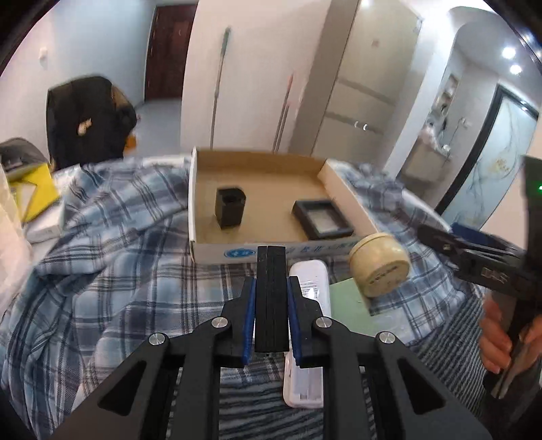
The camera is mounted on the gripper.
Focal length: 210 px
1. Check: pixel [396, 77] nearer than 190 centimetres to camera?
Yes.
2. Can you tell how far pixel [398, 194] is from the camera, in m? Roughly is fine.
Roughly 0.40 metres.
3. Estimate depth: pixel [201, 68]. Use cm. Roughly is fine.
Roughly 111 centimetres.
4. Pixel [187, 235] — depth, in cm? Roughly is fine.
Roughly 24 centimetres.
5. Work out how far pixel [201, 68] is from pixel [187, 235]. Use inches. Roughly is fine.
Roughly 60 inches.
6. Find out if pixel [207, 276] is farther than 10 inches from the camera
No.
